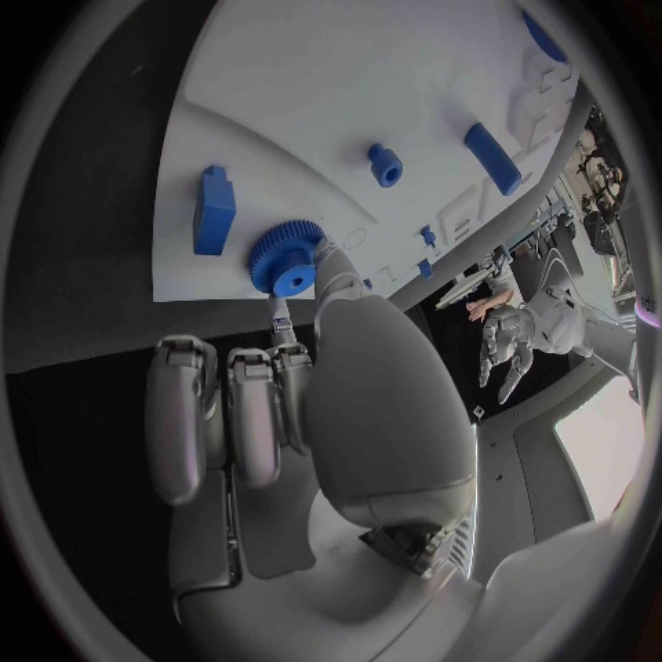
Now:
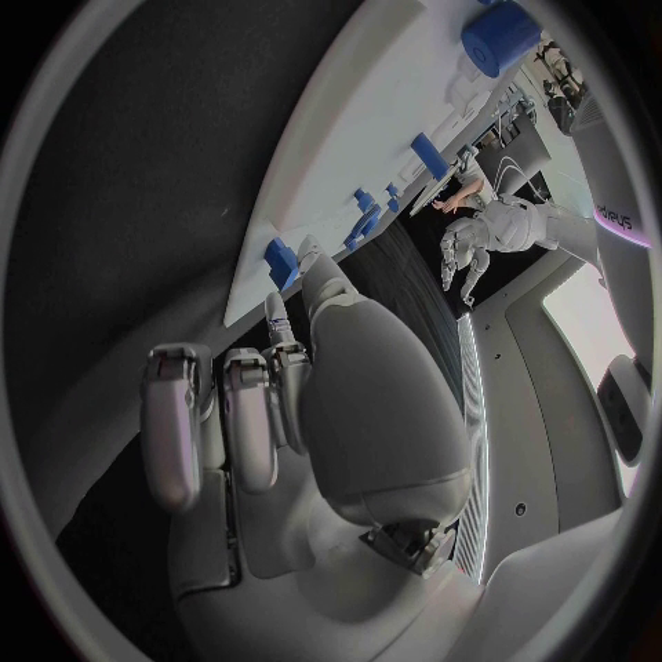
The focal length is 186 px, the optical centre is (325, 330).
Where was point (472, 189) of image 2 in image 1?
[501, 299]
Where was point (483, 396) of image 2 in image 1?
[476, 517]
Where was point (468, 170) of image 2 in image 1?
[501, 276]
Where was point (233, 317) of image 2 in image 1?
[170, 289]
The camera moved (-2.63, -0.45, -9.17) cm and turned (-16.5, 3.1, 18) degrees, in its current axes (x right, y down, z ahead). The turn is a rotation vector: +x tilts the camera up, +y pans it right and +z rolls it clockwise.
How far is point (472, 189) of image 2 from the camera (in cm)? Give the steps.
Same point in image 1: (501, 299)
Lens distortion: too large to triangulate
Estimated depth ≈ 120.5 cm
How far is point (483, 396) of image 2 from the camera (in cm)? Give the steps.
Same point in image 1: (476, 517)
Lens distortion: too large to triangulate
Estimated depth ≈ 147.5 cm
